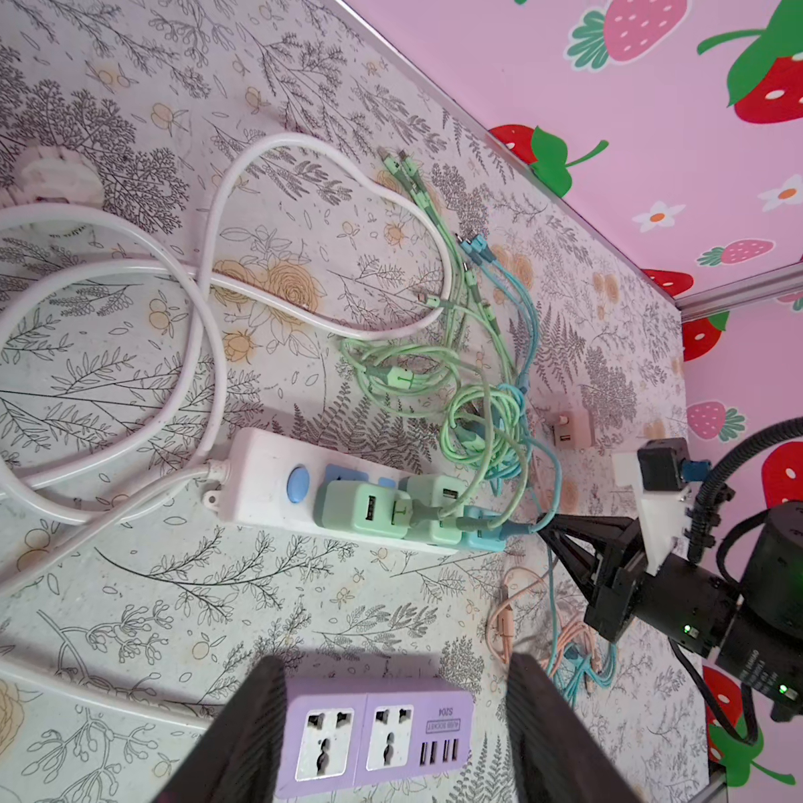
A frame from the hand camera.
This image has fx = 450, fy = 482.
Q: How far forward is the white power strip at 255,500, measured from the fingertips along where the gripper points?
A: 14.0 centimetres.
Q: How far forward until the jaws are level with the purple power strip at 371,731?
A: 10.2 centimetres.
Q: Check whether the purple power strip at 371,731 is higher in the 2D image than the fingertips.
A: No.
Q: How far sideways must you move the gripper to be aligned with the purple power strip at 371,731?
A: Left by 1.9 centimetres.
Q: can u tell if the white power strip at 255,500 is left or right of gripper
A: Left.
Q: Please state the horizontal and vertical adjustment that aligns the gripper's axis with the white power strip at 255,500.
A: Left by 8.1 centimetres, then down by 6.3 centimetres.
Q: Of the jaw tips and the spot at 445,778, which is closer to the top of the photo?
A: The jaw tips.
